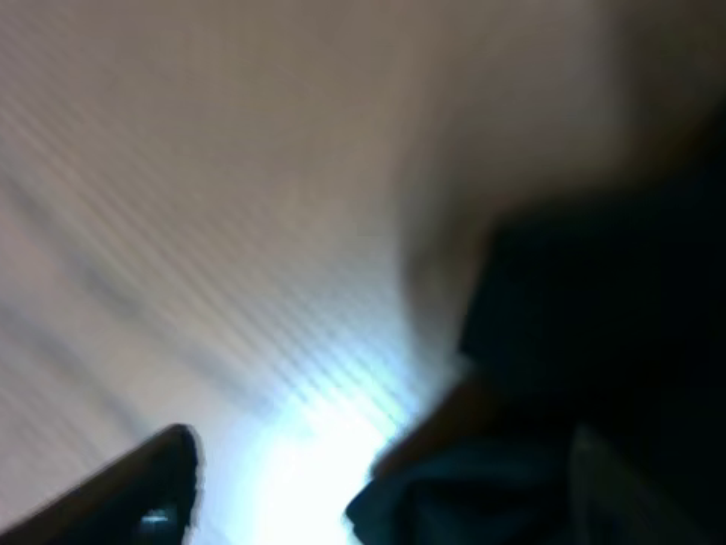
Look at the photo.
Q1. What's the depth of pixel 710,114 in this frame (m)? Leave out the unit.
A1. 0.171

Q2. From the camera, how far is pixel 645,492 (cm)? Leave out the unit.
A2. 6.9

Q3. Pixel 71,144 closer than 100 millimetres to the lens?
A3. Nope

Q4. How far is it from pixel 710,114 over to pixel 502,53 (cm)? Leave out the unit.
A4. 7.7

